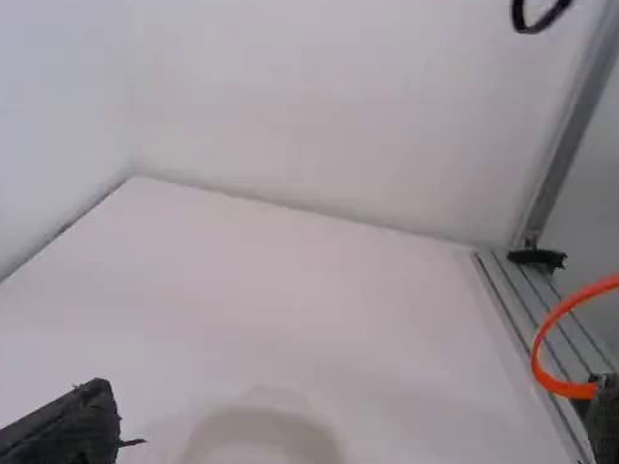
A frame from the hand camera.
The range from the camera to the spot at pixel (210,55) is 0.859 m.
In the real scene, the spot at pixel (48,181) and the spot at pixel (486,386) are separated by 0.643 m, point to point.
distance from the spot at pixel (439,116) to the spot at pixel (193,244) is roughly 0.490 m
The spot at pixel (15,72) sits 0.575 m from the camera.
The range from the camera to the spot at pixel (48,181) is 0.692 m.
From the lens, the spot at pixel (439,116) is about 0.872 m away.
